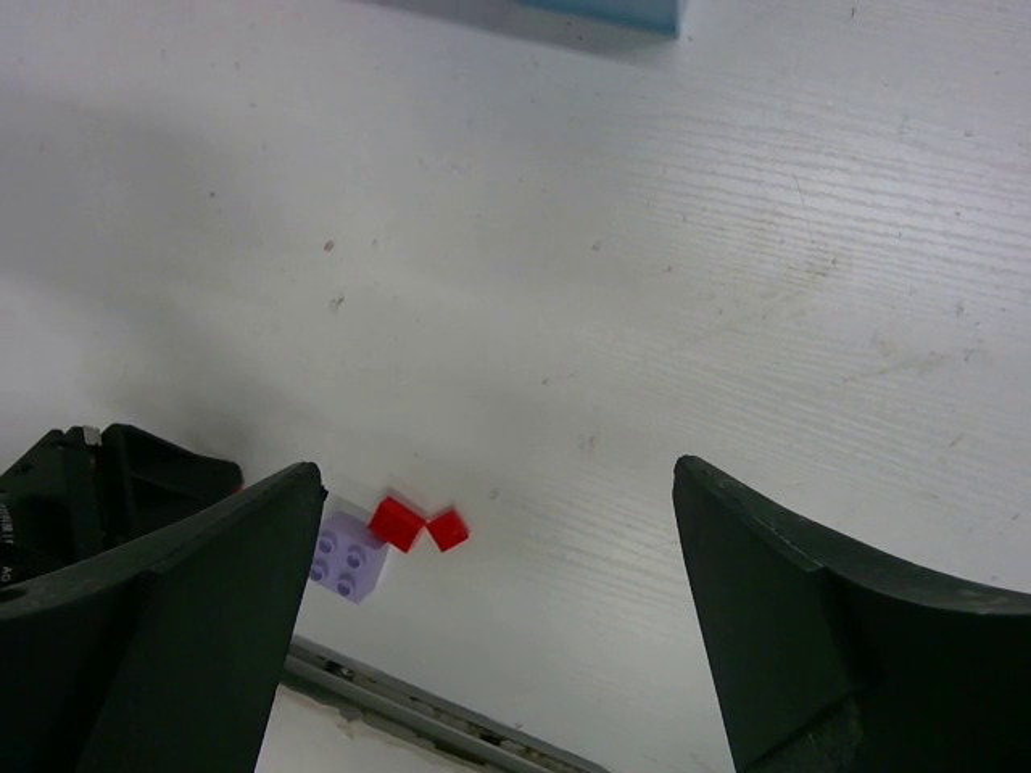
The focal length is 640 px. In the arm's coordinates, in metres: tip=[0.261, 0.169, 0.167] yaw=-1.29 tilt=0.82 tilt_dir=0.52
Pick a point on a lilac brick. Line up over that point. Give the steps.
Lilac brick: at (348, 558)
Spot straight below the gripper: (587, 406)
Error right in the image ~ -0.114 m
Error up in the image ~ -0.073 m
Image right, in the arm's axes = (cos(yaw), sin(yaw)) = (cos(-1.29), sin(-1.29)) = (0.277, -0.961)
Image up, in the arm's axes = (-sin(yaw), cos(yaw)) = (0.961, 0.277)
Move = error right * image right + error up * image up = -0.114 * (0.277, -0.961) + (-0.073) * (0.961, 0.277) = (-0.102, 0.089) m
Goal = tip + move = (0.261, 0.169) + (-0.102, 0.089) = (0.159, 0.258) m
Distance to move = sqrt((-0.102)**2 + 0.089**2) = 0.135 m
Lined up already (within 0.02 m)? 0.135 >= 0.02, so no
